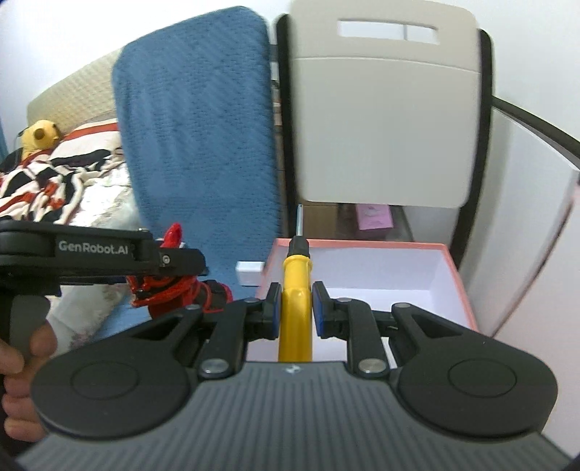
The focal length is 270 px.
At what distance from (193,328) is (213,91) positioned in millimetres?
421

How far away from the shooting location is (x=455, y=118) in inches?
13.24

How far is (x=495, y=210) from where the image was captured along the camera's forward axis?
1.352 feet

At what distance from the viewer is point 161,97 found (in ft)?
1.359

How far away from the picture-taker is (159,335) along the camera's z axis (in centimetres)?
6.9

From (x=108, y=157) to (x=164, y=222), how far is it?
0.552 meters

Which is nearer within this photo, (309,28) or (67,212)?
(309,28)

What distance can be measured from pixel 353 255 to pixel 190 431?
0.448 meters

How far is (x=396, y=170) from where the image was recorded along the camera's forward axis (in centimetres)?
39.7

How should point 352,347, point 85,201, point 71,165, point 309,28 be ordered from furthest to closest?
point 71,165, point 85,201, point 309,28, point 352,347

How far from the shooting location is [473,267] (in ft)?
1.604

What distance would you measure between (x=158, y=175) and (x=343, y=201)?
380 mm

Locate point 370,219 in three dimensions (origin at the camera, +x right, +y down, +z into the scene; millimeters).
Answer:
(342, -12, 1185)

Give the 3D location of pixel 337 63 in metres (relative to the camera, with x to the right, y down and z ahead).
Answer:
(0.061, -0.229, 0.333)

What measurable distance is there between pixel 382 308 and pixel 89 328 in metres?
0.602

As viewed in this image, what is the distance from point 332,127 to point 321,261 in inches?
9.31

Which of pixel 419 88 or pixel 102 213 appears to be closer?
pixel 419 88

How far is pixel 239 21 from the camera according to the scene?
1.061 feet

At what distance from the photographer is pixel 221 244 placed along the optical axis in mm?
554

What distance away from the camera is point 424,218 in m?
0.977

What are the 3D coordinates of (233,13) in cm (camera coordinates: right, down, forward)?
(-9.9, -33.1, 31.8)

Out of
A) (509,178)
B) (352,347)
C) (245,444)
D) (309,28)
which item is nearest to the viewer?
(245,444)

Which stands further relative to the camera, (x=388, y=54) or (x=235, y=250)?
(x=235, y=250)
